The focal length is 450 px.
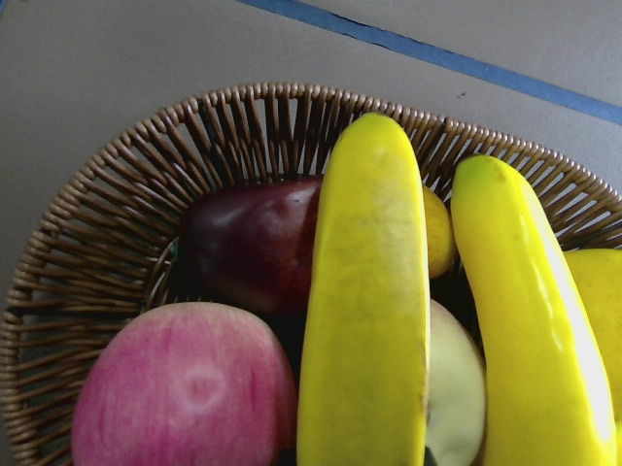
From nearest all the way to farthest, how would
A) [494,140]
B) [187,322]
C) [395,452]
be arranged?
[395,452], [187,322], [494,140]

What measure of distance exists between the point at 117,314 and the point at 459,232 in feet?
0.517

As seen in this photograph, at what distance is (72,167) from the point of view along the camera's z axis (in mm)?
220

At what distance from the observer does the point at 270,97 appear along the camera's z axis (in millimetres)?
191

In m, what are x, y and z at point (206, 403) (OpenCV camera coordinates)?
(-0.034, 0.055, 0.144)

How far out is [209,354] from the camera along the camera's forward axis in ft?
0.503

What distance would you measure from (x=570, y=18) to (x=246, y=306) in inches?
9.93

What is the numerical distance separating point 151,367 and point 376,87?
0.591 ft

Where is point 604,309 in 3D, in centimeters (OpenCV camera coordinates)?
(11.6, 3.1, 17.8)

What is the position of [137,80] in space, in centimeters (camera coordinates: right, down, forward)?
(-8.8, -7.6, 22.7)

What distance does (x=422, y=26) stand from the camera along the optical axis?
9.85 inches

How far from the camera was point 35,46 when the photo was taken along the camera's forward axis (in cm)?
22.0

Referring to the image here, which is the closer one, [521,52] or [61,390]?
[61,390]

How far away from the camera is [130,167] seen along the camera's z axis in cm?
19.2

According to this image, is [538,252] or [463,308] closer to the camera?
[538,252]

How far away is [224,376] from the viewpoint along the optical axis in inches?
5.93

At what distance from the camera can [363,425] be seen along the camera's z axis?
0.406ft

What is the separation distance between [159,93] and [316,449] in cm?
18.4

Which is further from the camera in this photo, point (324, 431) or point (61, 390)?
point (61, 390)

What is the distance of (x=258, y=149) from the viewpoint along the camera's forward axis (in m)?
0.211

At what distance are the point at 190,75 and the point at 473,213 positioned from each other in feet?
0.507

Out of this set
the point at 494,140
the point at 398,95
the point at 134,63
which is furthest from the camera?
the point at 398,95

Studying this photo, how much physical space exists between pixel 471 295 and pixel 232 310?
0.332 ft
